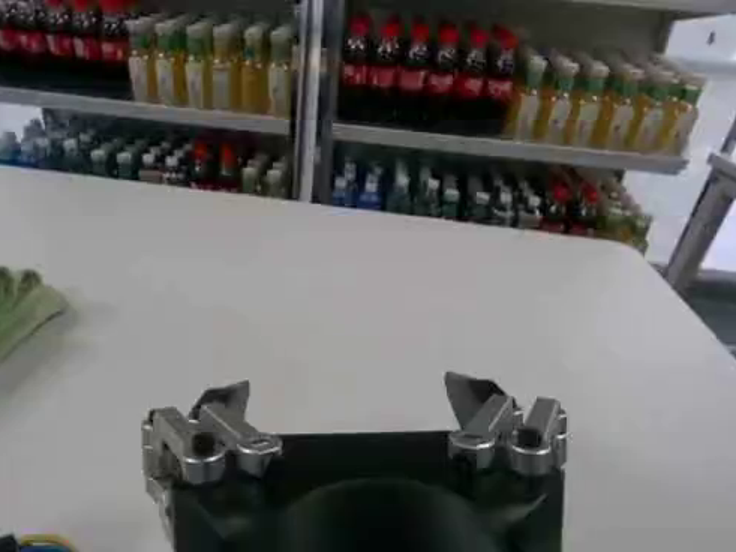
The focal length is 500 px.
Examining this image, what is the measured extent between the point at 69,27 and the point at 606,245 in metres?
1.317

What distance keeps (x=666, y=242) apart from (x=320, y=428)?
1.886 m

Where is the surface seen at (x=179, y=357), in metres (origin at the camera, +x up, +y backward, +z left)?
(-0.059, -0.352, 0.138)

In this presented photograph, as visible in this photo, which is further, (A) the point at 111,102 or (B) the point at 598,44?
(B) the point at 598,44

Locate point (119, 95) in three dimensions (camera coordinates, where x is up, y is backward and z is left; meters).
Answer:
(0.468, -1.253, 0.647)

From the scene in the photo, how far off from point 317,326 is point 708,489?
0.283 metres

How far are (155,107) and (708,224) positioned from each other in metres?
1.357

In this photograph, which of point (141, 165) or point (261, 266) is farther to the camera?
point (141, 165)

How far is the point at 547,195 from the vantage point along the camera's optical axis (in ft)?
4.514

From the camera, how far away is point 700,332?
47.3 cm

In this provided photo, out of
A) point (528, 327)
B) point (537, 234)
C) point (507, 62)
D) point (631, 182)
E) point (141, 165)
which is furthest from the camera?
point (631, 182)

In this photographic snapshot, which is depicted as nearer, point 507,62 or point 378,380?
point 378,380

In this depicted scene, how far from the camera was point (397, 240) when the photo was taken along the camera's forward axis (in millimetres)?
566

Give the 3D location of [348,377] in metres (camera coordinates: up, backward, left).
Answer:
(-0.073, -0.358, 0.015)

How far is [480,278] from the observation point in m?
0.514

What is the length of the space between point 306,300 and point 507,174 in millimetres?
1209

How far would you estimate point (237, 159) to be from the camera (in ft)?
4.432

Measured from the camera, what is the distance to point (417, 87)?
1.232 metres

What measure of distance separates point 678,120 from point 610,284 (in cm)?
94.3

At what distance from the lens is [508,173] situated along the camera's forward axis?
151.1 centimetres

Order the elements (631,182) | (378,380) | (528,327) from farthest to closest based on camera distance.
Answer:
(631,182), (528,327), (378,380)

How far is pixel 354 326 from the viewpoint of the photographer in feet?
1.356

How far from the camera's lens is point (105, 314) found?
385 mm
